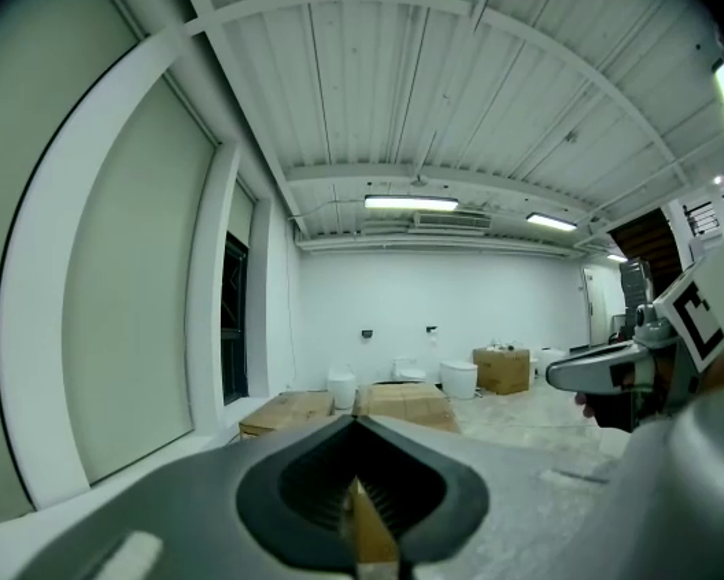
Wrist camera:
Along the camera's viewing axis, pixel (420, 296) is 129.9 in out.
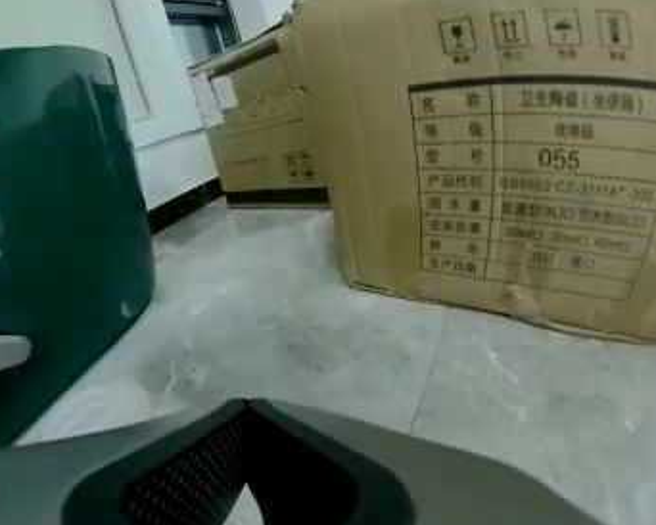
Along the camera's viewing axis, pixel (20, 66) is 7.7 in out.
